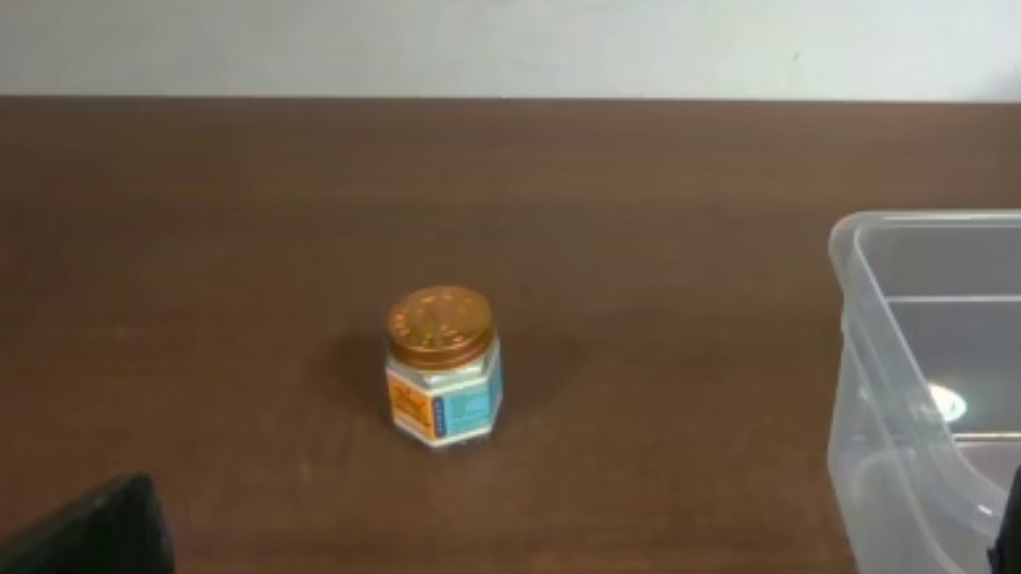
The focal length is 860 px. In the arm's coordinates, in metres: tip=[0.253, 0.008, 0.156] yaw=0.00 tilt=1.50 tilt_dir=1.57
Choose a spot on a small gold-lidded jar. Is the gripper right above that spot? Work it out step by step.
Small gold-lidded jar: at (445, 345)
Where the gripper would land: below the picture
Gap right in the picture: about -0.052 m
Gap up in the picture: about 0.185 m
Picture right, in the arm's axes = (cos(yaw), sin(yaw)) = (cos(0.00), sin(0.00)) = (1.000, 0.000)
Picture up, in the arm's axes = (-sin(yaw), cos(yaw)) = (0.000, 1.000)
Move = gap right * picture right + gap up * picture up = -0.052 * (1.000, 0.000) + 0.185 * (0.000, 1.000) = (-0.052, 0.185) m
Goal = tip + move = (0.253, 0.008) + (-0.052, 0.185) = (0.201, 0.193) m
Length of the move = sqrt((-0.052)^2 + 0.185^2) = 0.192 m
Lined up (within 0.02 m)? 0.192 >= 0.02, so no
